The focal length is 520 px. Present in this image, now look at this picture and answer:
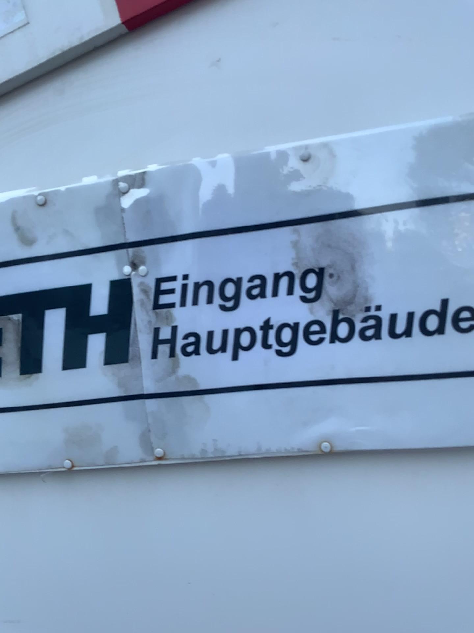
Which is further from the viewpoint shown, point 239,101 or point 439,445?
point 239,101

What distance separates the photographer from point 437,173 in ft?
1.61

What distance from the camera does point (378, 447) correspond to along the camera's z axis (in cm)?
51

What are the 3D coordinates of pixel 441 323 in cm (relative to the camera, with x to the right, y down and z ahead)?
(19, 1, 49)

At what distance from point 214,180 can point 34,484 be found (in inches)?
16.0

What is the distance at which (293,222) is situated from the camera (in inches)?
20.3

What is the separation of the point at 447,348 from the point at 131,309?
1.04ft

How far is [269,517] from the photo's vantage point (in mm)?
557

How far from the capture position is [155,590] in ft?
1.89

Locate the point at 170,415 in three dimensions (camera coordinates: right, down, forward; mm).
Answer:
(-68, 109, 540)

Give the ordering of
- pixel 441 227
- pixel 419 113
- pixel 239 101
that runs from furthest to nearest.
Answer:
pixel 239 101, pixel 419 113, pixel 441 227

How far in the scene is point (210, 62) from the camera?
0.58 m

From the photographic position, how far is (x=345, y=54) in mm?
550

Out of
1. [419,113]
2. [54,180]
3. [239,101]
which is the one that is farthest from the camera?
[54,180]

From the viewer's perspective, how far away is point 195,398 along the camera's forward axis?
54cm

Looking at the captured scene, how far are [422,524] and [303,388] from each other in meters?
0.18

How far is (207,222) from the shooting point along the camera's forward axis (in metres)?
0.53

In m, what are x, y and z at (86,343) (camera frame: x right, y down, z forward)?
(-0.16, 0.04, 0.56)

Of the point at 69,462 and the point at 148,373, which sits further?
the point at 69,462

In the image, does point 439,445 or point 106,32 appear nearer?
point 439,445

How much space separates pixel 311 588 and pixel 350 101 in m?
0.50

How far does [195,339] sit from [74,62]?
35 centimetres

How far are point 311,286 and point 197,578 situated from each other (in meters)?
0.34
